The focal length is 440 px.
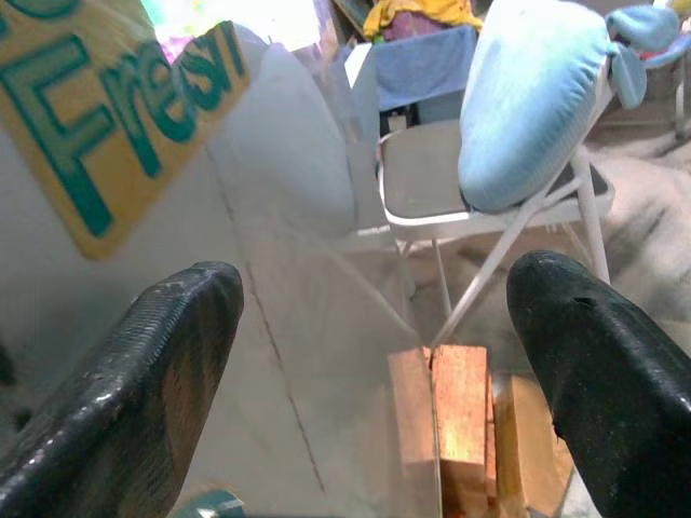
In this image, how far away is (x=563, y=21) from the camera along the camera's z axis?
0.542 meters

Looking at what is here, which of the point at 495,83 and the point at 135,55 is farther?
the point at 495,83

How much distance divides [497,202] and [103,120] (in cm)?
62.7

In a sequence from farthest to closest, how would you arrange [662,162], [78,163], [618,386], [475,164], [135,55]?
[662,162], [475,164], [135,55], [78,163], [618,386]

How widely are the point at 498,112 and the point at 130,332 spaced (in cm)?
67.4

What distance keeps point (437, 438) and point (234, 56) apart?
0.637 m

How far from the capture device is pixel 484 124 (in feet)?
2.248

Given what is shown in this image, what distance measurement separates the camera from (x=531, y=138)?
563 mm

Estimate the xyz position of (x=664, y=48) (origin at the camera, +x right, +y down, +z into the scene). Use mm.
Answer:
(353, -239, 493)

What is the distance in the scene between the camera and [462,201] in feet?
2.432

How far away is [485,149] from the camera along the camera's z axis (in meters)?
0.650

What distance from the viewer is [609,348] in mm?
67

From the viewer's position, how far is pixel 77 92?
0.089 metres

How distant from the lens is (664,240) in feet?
3.555

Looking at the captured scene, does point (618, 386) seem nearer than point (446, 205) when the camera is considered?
Yes

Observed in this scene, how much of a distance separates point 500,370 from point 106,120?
966 millimetres

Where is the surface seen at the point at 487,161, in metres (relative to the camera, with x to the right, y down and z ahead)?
(0.199, -0.144, 0.638)

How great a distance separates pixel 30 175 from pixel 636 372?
104mm

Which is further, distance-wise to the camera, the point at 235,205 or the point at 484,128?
the point at 484,128

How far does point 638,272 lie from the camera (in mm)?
1031

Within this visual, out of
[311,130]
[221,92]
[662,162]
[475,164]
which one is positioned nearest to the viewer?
[221,92]

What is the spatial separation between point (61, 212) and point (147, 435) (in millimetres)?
47

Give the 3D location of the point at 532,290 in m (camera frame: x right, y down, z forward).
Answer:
(0.039, 0.007, 0.093)
